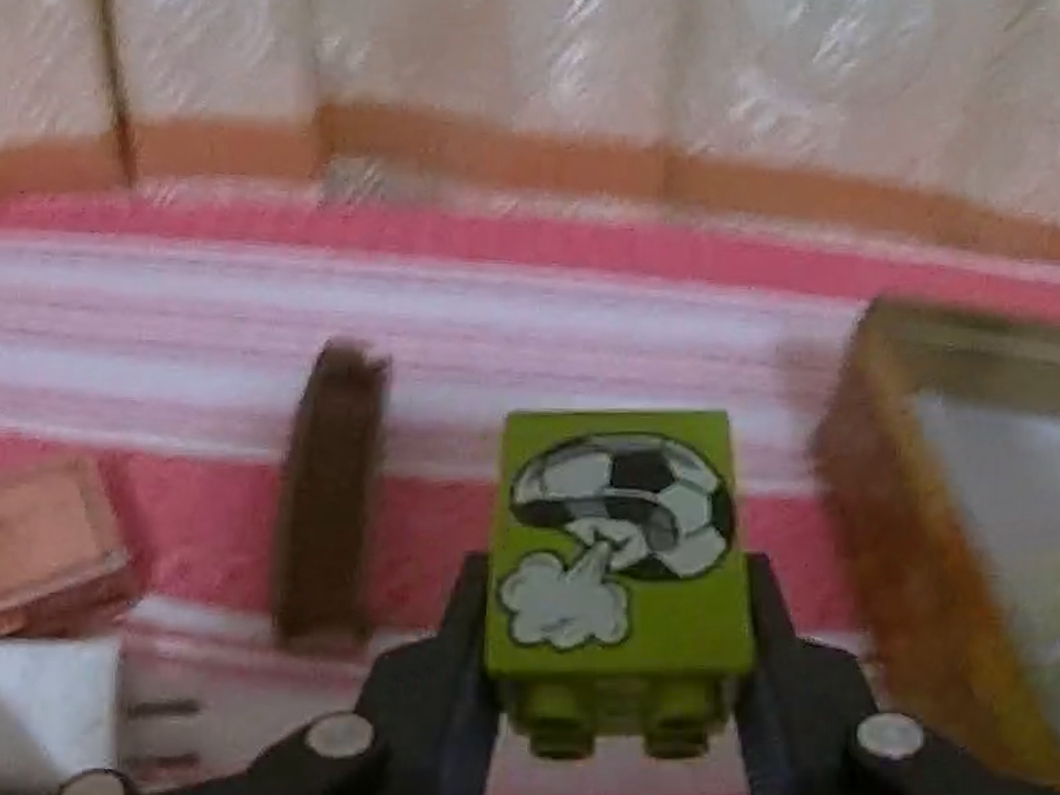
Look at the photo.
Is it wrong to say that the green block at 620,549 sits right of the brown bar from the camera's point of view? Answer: No
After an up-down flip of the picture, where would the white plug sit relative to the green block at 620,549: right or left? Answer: Left
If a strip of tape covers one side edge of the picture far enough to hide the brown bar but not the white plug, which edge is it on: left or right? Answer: Right
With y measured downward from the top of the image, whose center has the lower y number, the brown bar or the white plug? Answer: The brown bar
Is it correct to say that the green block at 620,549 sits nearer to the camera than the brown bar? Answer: Yes
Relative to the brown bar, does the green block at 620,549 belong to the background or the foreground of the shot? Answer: The foreground
